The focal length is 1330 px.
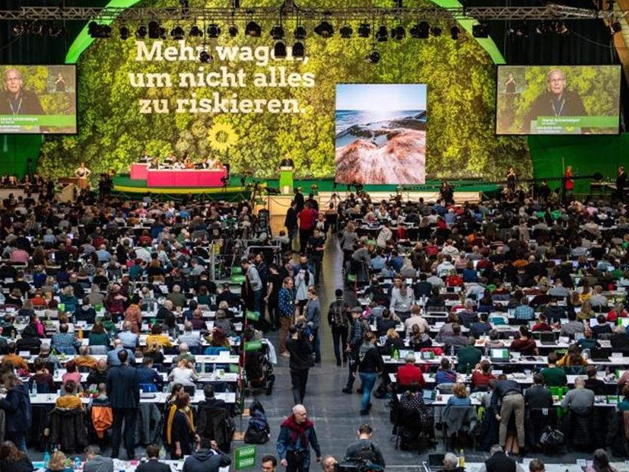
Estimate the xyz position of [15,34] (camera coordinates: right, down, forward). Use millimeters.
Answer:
(-8563, -5764, 37750)

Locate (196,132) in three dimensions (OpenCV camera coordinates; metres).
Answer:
(-3.62, -3.17, 40.66)

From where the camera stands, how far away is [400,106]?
39.7 m

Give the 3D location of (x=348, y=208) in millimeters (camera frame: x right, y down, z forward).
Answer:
(765, -604, 29713)

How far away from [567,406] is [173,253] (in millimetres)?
9433

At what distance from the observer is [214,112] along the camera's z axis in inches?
1598

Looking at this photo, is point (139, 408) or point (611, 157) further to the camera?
point (611, 157)

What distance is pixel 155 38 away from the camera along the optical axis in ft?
111

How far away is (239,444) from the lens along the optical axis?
47.4ft

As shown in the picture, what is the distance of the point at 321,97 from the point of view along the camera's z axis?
4053 centimetres

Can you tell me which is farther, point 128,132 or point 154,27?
point 128,132

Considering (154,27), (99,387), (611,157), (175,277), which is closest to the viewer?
(99,387)

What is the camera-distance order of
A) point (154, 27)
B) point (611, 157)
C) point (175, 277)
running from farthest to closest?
point (611, 157), point (154, 27), point (175, 277)

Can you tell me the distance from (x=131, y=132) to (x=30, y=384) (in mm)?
26579

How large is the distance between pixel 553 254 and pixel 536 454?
9509 mm

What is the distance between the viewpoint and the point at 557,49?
38765 millimetres

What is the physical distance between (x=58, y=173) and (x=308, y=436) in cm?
2952

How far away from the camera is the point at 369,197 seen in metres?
31.6

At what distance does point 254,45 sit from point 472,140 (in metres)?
7.37

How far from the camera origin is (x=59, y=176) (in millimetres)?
40630

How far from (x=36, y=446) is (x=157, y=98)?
26883mm

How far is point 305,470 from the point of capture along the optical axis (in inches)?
496
